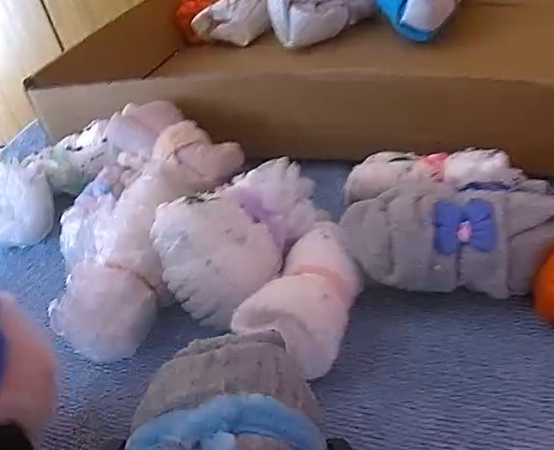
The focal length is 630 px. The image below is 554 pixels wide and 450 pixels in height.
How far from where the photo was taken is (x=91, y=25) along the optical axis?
1.877 feet

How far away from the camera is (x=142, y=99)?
282 mm

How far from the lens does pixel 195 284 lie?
19.2cm

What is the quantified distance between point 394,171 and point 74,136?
15.0 cm

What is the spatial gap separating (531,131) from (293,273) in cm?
10.5

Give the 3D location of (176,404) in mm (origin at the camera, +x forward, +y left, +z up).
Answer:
(121, 20, -35)

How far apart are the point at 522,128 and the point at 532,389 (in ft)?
0.327

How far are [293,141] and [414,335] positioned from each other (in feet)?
0.356

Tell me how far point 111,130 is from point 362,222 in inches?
4.93

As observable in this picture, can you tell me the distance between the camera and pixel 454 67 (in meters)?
0.327

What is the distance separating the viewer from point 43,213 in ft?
0.884

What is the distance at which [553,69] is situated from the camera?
0.306 metres

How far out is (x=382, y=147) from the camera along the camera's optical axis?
0.253 m

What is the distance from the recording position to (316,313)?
177 millimetres

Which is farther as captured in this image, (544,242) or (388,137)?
(388,137)

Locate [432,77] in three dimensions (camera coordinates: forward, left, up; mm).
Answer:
(223, -56, 54)

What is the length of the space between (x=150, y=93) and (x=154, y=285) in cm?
10.9

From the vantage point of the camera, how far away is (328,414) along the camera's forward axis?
17.4 cm

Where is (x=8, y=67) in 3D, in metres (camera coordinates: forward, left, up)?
(0.658, 0.293, 0.183)
